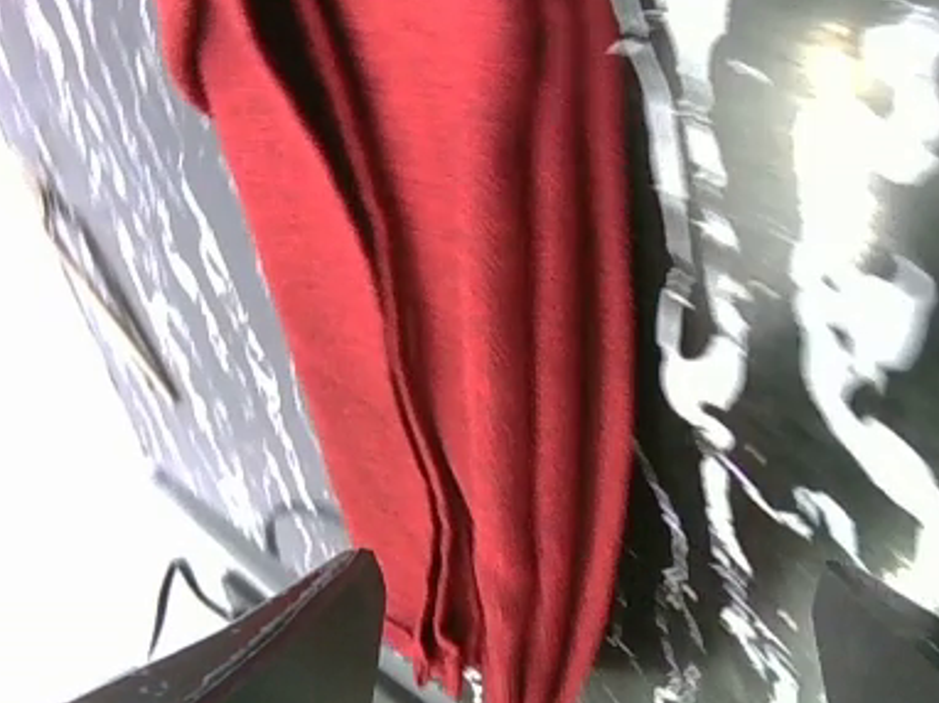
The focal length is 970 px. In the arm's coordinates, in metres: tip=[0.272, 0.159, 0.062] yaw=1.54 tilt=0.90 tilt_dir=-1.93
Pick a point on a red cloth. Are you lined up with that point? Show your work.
Red cloth: at (389, 28)
Going straight down, the gripper lands at: (813, 445)
Offset right in the image: about -0.105 m
Offset up in the image: about 0.060 m
Image right, in the arm's axes = (cos(yaw), sin(yaw)) = (cos(1.54), sin(1.54)) = (0.031, 1.000)
Image up, in the arm's axes = (-sin(yaw), cos(yaw)) = (-1.000, 0.031)
Move = offset right * image right + offset up * image up = -0.105 * (0.031, 1.000) + 0.060 * (-1.000, 0.031) = (-0.063, -0.103) m
Goal = tip + move = (0.272, 0.159) + (-0.063, -0.103) = (0.209, 0.056) m
Length of the move = sqrt((-0.063)^2 + (-0.103)^2) = 0.121 m
Lined up (within 0.02 m)? 0.121 >= 0.02, so no
